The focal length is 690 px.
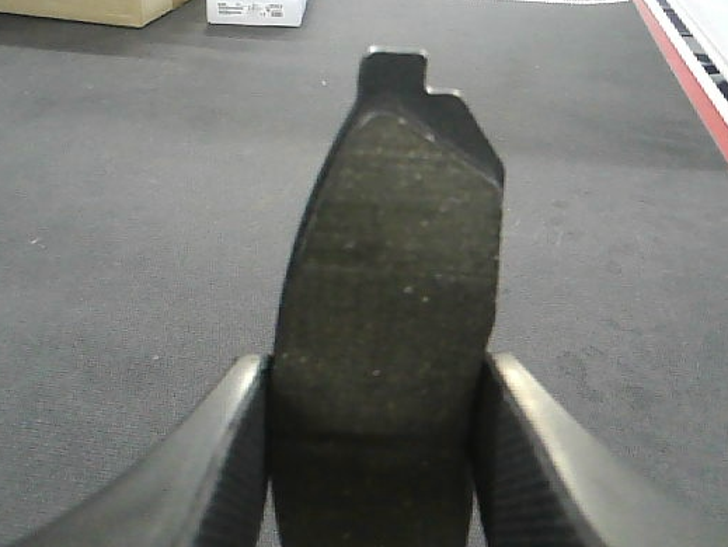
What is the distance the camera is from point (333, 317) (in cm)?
11.7

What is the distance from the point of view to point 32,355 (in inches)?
18.08

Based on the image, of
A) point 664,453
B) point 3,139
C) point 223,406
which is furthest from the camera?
point 3,139

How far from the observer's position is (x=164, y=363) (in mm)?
455

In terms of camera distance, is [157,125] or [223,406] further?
[157,125]

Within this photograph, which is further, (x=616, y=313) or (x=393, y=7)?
(x=393, y=7)

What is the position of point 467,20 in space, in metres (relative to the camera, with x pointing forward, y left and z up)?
(1.086, -0.166, 0.405)

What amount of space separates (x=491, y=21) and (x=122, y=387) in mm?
873

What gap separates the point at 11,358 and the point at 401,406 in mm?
410

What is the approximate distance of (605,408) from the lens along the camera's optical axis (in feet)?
1.425

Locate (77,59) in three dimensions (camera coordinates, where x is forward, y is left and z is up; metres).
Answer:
(0.891, 0.369, 0.277)

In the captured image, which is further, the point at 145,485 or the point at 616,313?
the point at 616,313

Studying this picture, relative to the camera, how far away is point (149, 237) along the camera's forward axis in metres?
0.570

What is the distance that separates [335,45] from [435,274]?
92.1cm

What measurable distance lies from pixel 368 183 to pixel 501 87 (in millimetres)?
802

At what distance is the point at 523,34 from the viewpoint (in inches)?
40.75

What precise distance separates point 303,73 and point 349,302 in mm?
813

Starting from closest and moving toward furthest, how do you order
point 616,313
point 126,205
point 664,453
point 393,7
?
point 664,453 → point 616,313 → point 126,205 → point 393,7

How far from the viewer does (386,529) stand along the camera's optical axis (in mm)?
129

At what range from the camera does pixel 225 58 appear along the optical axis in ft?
3.014

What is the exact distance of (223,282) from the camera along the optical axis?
52.5 cm

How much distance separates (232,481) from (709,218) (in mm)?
630

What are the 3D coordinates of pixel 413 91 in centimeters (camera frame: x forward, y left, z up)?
(11.4, -0.8, 3.0)
